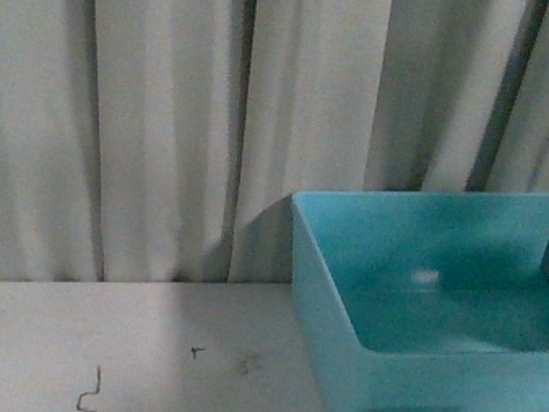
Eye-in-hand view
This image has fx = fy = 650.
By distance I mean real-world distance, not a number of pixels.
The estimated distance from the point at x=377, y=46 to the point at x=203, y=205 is 7.6 in.
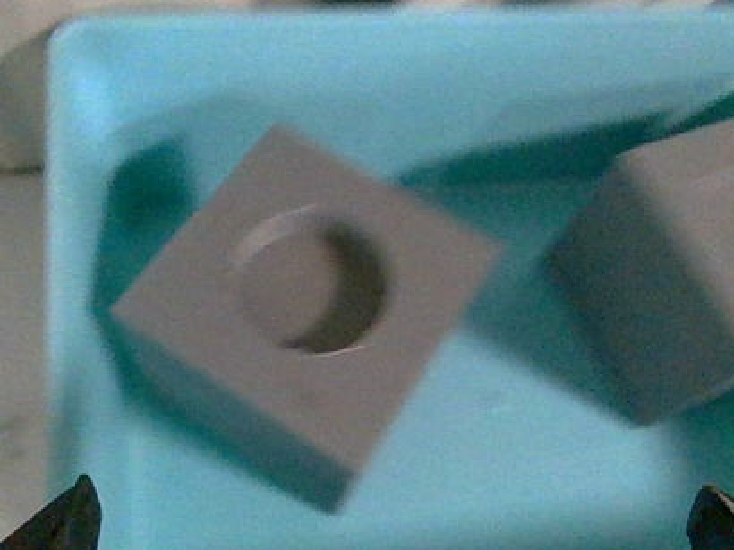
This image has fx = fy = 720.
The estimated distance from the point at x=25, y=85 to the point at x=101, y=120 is 1.2 in.
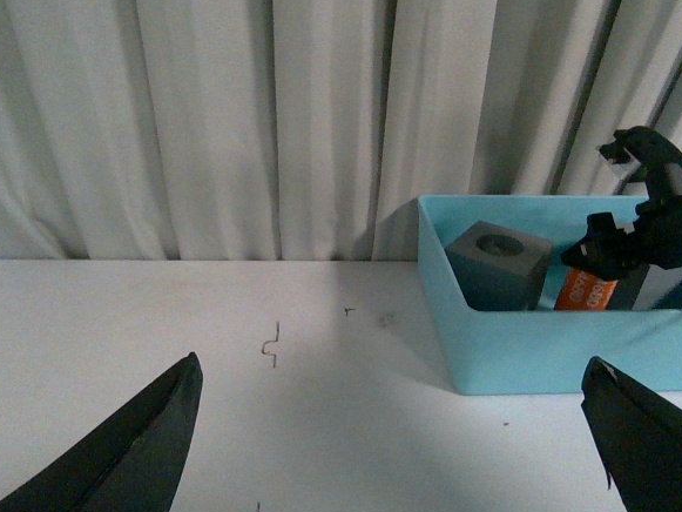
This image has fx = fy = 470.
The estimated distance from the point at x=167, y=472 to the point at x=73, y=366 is 17.9 in.
